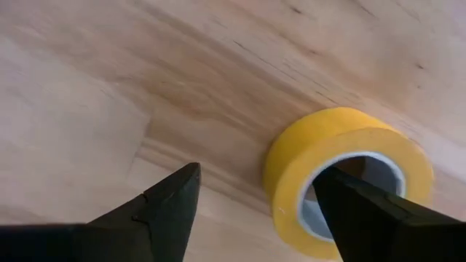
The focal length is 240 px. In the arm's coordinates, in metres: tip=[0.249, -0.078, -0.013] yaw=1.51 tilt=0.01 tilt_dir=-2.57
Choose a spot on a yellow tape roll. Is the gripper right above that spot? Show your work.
Yellow tape roll: at (298, 158)
Where the gripper would land: (261, 171)
Offset right in the picture: about 0.011 m
Offset up in the picture: about 0.018 m
Picture right, in the arm's axes = (cos(yaw), sin(yaw)) = (cos(1.51), sin(1.51)) = (0.061, 0.998)
Picture up, in the arm's axes = (-sin(yaw), cos(yaw)) = (-0.998, 0.061)
Move = offset right * picture right + offset up * picture up = 0.011 * (0.061, 0.998) + 0.018 * (-0.998, 0.061) = (-0.017, 0.012) m
Target = tip + move = (0.249, -0.078) + (-0.017, 0.012) = (0.232, -0.066) m
Length of the move = sqrt((-0.017)^2 + 0.012^2) = 0.021 m
Lined up (within 0.02 m)? 0.021 >= 0.02, so no
